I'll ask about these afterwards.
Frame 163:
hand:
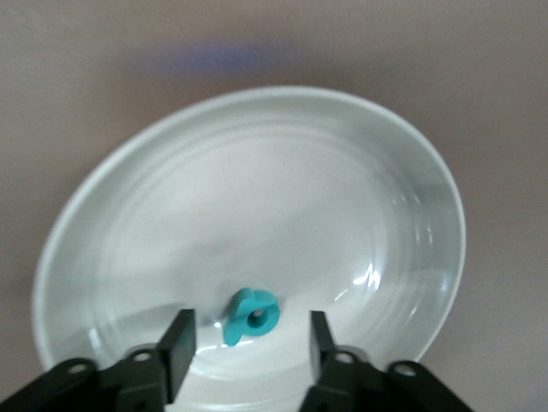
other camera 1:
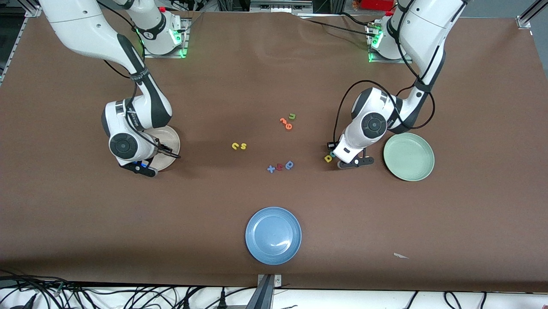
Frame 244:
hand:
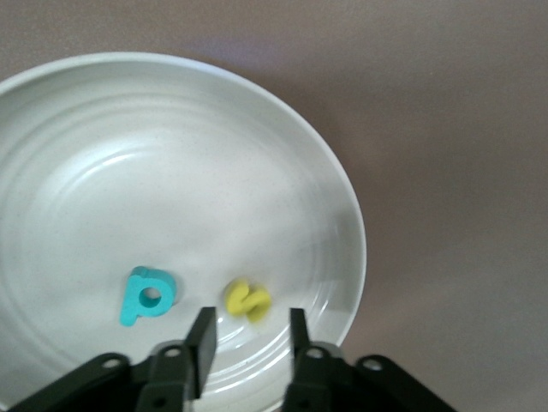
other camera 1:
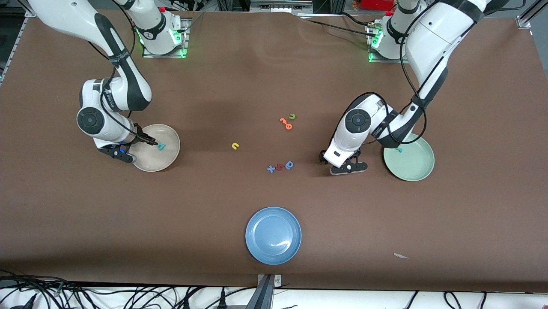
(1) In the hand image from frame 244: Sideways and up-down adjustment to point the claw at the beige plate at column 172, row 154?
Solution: left by 0.037 meters; up by 0.085 meters
